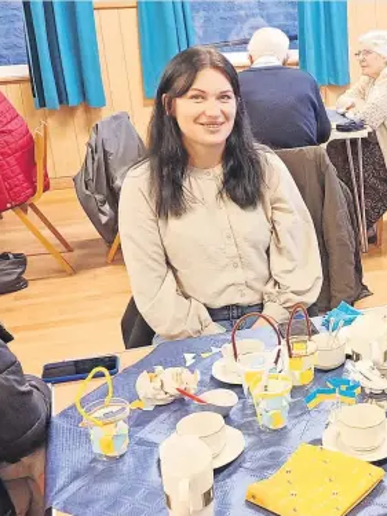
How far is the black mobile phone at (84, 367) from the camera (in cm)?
163.1
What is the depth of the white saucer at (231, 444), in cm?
129.1
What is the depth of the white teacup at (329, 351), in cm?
155.4
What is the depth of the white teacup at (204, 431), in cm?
128.2
